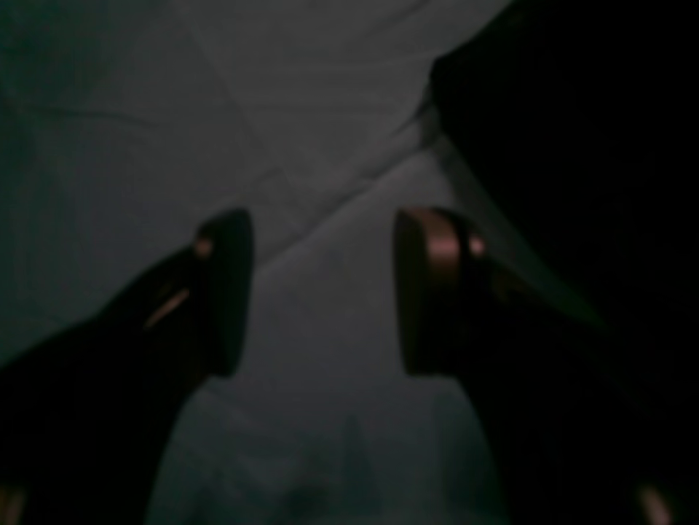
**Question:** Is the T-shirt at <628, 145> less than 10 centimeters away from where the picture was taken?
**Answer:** no

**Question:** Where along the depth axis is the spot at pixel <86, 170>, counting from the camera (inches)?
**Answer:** 10.1

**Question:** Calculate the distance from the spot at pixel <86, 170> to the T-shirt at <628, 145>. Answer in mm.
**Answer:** 304

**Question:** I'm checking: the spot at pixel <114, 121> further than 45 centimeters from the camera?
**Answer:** no

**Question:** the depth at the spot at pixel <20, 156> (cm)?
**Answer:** 27.5

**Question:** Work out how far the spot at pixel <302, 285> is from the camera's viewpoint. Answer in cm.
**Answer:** 21.0

